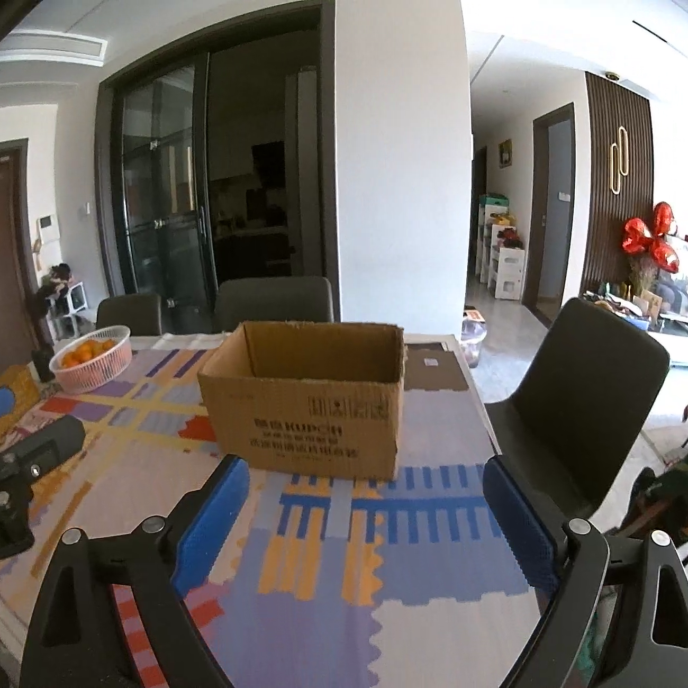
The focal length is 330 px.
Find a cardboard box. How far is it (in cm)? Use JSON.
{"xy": [295, 397], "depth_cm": 33.0}
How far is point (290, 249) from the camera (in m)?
1.692
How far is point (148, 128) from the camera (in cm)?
120.6
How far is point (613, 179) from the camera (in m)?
1.560
